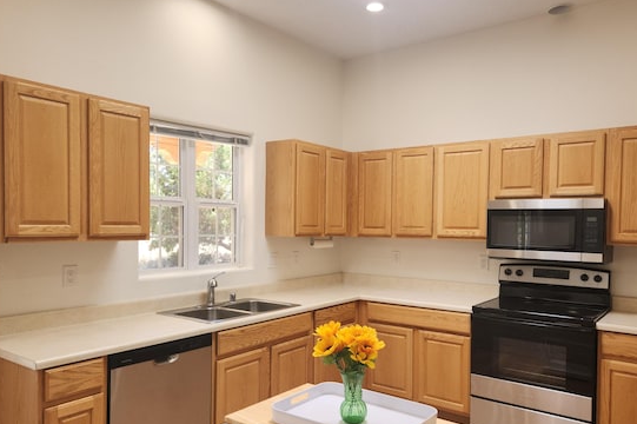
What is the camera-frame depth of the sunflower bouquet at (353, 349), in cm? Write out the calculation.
Opposite edges: (313, 346), (385, 346)
Real size across the line of sight ≈ 24.9 cm
Size in the image = 385 − 313 = 72 px
Focal length ≈ 500 px
Distance = focal length × real size / size in the image = 500 × 24.9 / 72 = 172.9 cm
